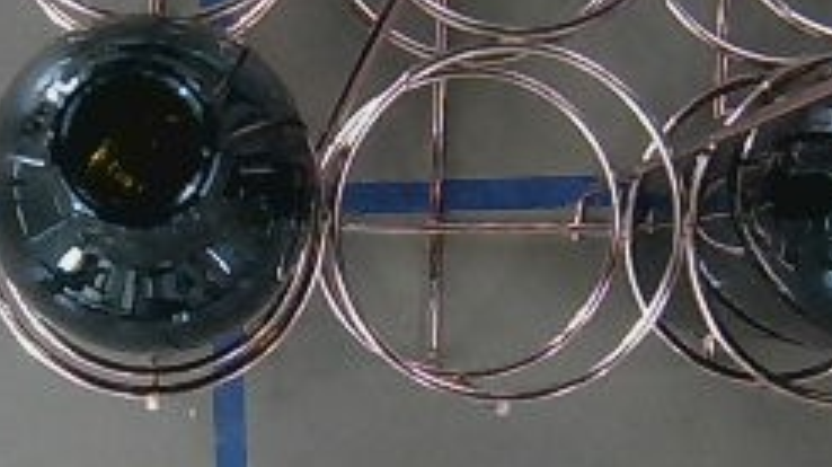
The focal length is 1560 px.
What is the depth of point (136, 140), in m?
0.234
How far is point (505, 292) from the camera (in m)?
0.491
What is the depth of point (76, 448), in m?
0.494
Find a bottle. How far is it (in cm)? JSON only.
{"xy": [147, 184], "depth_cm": 23.4}
